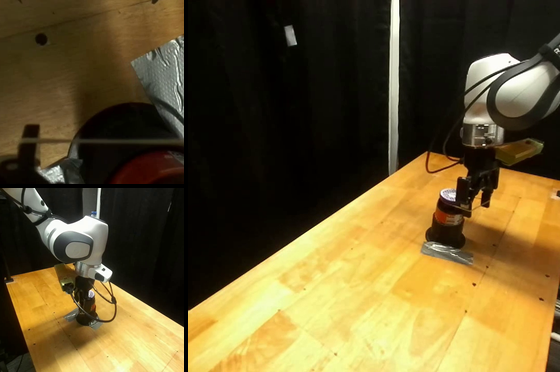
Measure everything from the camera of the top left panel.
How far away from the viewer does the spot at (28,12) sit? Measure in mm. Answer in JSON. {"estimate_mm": 237}
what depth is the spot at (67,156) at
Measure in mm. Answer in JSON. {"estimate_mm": 263}
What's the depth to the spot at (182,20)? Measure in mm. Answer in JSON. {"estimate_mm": 258}
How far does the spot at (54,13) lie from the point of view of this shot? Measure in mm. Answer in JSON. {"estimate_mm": 240}
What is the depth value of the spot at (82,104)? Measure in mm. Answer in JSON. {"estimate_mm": 257}
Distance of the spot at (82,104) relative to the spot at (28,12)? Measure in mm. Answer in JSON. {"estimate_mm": 81}
